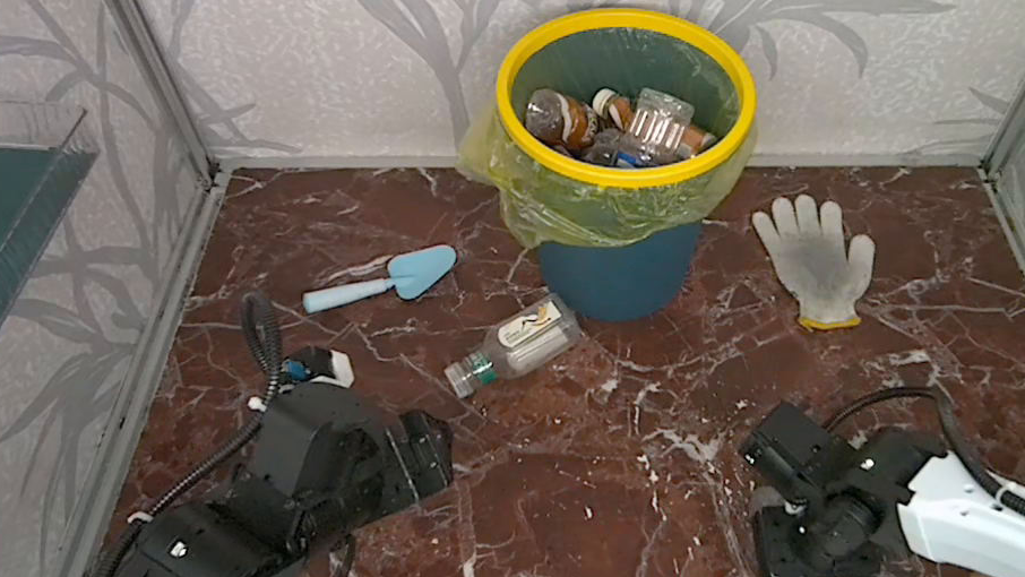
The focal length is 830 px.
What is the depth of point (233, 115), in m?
1.219
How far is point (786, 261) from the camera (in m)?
1.121
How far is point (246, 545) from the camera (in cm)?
49.1
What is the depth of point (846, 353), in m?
1.039
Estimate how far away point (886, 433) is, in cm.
63.4
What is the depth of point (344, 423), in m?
0.540
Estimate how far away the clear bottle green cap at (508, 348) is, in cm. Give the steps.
Edge pixels: (452, 396), (564, 300)
True size ≈ 17.1 cm
Apparent size = sqrt((564 - 452)^2 + (396 - 300)^2) = 148 px
Depth = focal length * true size / apparent size = 830 * 17.1 / 148 = 95.9 cm
